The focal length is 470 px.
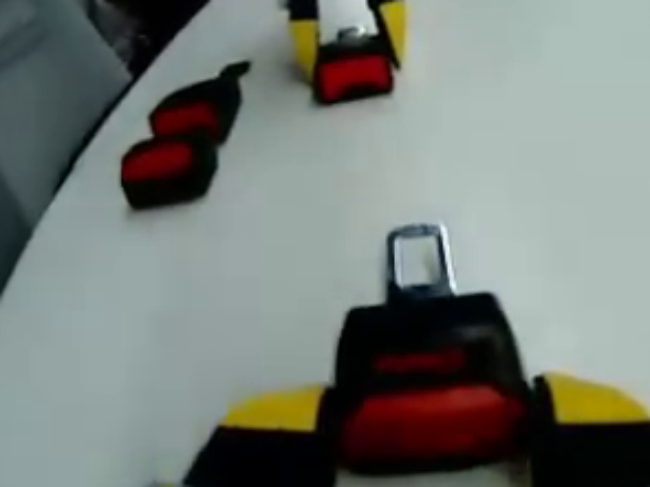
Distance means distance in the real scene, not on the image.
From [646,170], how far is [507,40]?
0.198 meters

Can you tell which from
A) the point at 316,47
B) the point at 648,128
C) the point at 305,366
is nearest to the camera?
the point at 305,366

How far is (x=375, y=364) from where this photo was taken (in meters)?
0.115

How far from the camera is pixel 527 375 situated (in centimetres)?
12.6

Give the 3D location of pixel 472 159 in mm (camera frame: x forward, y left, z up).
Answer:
(213, -71, 40)

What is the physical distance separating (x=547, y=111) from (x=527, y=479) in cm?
20.1

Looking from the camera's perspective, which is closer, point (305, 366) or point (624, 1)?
point (305, 366)

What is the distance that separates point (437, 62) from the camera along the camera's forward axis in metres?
0.313

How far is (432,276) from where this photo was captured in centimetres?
15.8

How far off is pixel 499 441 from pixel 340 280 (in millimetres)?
90

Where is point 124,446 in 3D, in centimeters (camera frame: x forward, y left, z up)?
(14.0, 7.1, -7.0)

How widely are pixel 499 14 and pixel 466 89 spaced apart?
0.589ft

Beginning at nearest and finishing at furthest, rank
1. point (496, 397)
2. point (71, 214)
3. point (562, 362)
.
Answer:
point (496, 397)
point (562, 362)
point (71, 214)

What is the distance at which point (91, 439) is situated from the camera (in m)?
0.143

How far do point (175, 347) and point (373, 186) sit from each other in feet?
0.374

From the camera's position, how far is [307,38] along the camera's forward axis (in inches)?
11.92

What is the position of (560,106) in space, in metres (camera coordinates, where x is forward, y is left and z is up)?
(0.232, -0.133, 0.077)

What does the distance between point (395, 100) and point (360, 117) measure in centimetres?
2.8

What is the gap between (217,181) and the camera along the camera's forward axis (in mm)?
253

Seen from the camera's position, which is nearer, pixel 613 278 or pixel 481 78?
pixel 613 278

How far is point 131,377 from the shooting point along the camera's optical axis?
162 mm

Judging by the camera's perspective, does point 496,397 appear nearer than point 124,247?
Yes

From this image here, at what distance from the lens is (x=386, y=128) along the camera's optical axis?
0.831 feet
